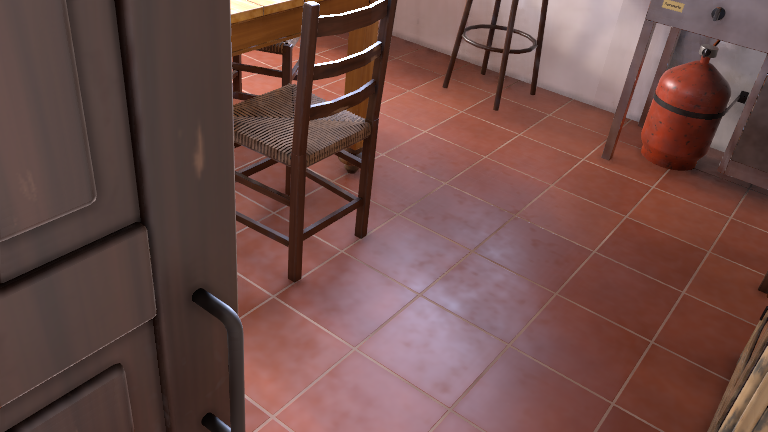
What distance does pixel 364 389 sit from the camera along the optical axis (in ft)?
5.90

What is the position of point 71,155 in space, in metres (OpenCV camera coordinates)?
(-0.173, -0.034, 0.374)

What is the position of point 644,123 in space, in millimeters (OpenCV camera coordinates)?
(1206, -428, 3122)

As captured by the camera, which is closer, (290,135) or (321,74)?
(321,74)

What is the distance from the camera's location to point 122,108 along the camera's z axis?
39.7cm

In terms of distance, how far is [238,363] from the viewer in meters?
0.51

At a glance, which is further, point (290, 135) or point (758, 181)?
point (758, 181)

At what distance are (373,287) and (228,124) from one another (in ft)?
5.65

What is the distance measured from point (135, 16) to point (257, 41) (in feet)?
5.45

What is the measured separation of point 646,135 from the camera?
3.07m

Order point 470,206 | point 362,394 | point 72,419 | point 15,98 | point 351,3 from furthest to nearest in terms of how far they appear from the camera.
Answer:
1. point 470,206
2. point 351,3
3. point 362,394
4. point 72,419
5. point 15,98

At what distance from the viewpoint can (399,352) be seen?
192.6cm

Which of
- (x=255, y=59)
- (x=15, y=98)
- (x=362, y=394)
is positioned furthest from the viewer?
(x=255, y=59)

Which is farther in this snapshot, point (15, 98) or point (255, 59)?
point (255, 59)

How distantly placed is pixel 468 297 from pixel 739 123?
4.574 feet

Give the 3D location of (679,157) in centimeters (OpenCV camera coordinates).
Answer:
(131.1, -26.0, 299.2)

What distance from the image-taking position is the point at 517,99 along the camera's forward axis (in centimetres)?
354.8

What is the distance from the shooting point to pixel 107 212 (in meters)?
0.42

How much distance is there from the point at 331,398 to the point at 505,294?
71.9 centimetres

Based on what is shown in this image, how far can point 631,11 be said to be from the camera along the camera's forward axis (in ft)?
10.73

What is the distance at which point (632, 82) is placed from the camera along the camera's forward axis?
112.54 inches

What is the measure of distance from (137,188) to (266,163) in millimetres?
1955

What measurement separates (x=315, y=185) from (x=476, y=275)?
757mm
